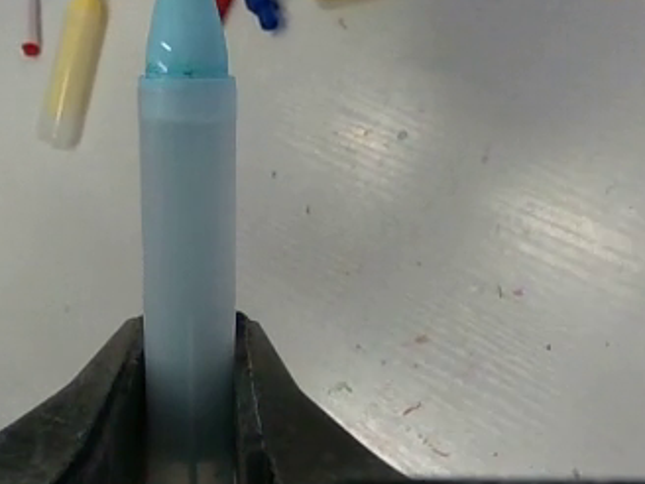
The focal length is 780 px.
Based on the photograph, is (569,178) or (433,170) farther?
(433,170)

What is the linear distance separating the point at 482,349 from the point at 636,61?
11.9cm

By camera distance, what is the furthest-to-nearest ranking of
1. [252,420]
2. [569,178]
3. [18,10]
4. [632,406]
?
[18,10] > [569,178] > [632,406] > [252,420]

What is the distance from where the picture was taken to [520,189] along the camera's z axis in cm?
30.9

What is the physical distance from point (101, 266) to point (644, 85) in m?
0.267

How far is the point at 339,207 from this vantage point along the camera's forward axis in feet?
1.129

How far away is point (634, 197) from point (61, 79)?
0.302 metres

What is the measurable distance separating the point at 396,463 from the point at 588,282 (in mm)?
101

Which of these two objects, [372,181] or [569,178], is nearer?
[569,178]

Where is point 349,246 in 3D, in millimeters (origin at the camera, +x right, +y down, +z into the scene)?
(11, 2, 339)

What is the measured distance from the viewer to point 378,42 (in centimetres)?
34.9

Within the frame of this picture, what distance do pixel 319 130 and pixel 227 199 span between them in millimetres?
249

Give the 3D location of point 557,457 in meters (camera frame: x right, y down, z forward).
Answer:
(0.083, 0.077, 0.287)

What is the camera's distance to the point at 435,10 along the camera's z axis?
34.0 centimetres

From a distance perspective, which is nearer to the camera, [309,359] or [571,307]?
[571,307]

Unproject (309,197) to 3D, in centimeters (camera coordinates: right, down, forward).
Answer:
(-0.7, -2.0, 35.2)

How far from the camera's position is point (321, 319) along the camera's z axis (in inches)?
13.34

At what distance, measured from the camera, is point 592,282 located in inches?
11.48

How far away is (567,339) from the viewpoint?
292mm

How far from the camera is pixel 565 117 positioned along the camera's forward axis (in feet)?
1.005

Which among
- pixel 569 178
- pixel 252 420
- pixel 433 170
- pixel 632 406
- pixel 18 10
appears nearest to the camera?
pixel 252 420

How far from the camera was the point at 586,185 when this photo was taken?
299mm

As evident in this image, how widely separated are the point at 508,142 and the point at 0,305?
29.9 cm
